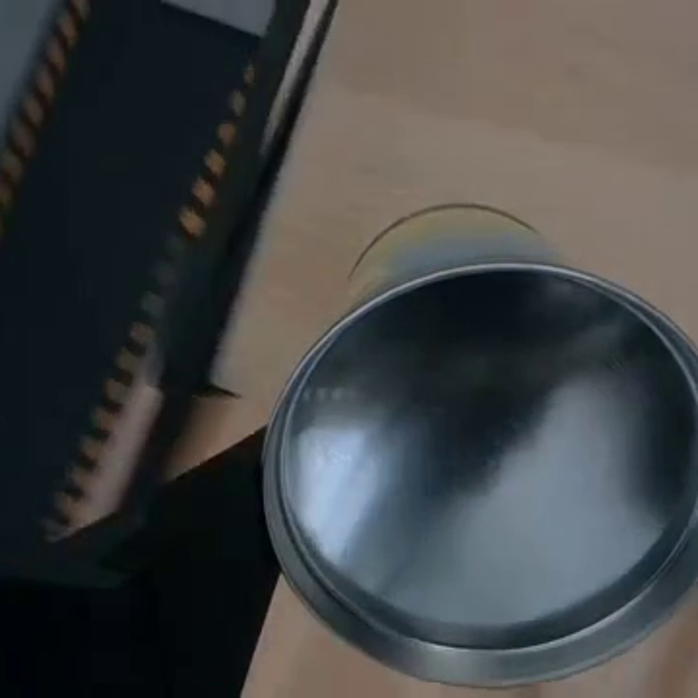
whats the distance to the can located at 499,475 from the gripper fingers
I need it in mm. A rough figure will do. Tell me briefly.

About 14 millimeters from the can located at 499,475.

